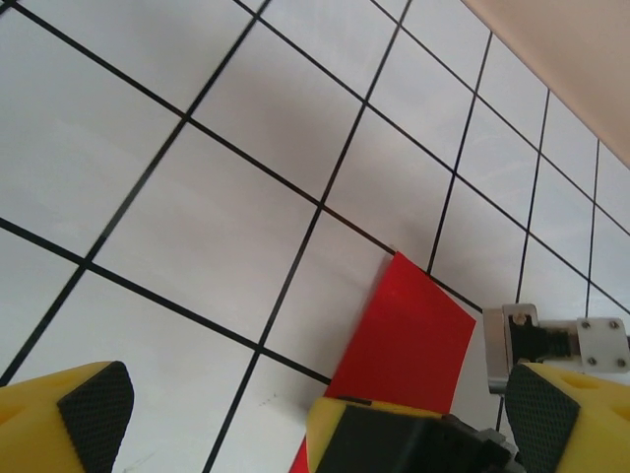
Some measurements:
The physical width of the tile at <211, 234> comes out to 9.3cm.
